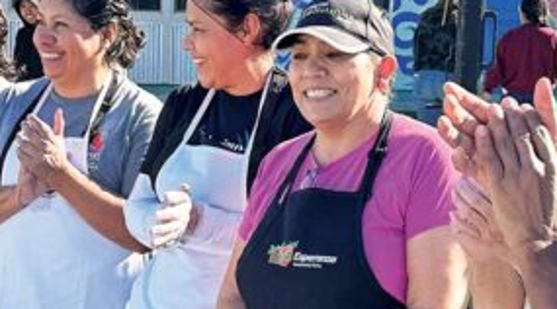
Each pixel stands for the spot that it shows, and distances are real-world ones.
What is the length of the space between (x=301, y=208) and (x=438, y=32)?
1075 cm

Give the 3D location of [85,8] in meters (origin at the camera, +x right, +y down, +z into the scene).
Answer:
(-0.54, -0.41, 3.36)

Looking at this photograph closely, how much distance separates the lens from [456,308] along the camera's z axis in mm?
2520

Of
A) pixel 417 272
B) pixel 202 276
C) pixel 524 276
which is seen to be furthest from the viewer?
pixel 202 276

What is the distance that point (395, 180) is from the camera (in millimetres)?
2552

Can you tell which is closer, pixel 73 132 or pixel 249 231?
pixel 249 231

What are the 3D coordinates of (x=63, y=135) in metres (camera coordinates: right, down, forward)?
(-0.60, -0.05, 3.33)

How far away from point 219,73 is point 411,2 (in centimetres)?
1566

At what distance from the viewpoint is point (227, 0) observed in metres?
3.09

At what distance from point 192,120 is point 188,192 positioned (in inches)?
8.1

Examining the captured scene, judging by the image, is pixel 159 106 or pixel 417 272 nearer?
pixel 417 272

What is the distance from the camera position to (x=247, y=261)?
2.65m

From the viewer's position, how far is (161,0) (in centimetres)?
1910

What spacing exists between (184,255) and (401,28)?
15837 mm

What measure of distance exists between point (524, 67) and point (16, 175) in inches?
299

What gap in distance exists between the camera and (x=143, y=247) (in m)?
3.25

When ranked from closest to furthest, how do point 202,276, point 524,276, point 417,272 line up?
point 524,276 < point 417,272 < point 202,276

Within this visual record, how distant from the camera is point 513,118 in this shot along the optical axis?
1.72 meters

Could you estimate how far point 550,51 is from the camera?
1039 centimetres

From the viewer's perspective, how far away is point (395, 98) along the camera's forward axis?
17.7 m

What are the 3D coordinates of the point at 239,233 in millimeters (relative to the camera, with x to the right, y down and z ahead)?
(-91, 183, 2808)

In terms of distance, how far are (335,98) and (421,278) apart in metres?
0.44
